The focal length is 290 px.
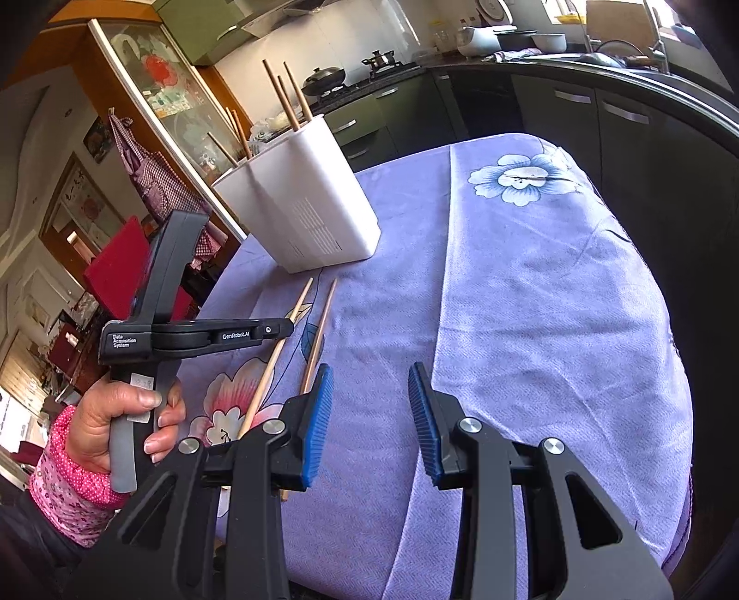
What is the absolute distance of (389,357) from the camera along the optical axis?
21.9cm

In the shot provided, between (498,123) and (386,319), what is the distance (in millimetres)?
1169

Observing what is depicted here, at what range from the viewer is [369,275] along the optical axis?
0.966 ft

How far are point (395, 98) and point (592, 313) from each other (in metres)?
1.720

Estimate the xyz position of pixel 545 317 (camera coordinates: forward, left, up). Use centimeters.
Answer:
(17.7, -12.9, -0.9)

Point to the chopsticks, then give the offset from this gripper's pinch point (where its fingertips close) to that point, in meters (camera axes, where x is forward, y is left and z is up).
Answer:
[322,321], offset (0.147, 0.045, 0.020)

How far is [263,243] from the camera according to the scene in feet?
1.085

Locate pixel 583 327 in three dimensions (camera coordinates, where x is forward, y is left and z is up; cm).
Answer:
(15.7, -15.1, -1.6)

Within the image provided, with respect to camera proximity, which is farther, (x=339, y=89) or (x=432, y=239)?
(x=339, y=89)

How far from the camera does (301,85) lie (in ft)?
5.366

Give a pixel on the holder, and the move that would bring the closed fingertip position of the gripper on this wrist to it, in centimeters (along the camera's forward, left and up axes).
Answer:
(305,208), offset (14.0, 6.3, 13.3)

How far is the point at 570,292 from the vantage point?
0.178 meters

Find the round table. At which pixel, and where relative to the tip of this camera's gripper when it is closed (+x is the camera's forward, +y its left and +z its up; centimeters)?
(554, 286), offset (5.9, -14.6, 5.1)

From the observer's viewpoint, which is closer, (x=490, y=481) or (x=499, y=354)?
(x=490, y=481)

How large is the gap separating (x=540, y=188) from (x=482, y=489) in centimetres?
32.6

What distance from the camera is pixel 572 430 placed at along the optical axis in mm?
123

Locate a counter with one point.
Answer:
[677, 91]

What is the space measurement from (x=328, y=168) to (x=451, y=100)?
1518mm

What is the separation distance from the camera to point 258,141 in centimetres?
164.0

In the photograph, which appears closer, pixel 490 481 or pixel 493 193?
pixel 490 481

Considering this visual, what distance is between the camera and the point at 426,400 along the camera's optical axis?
9.3 cm
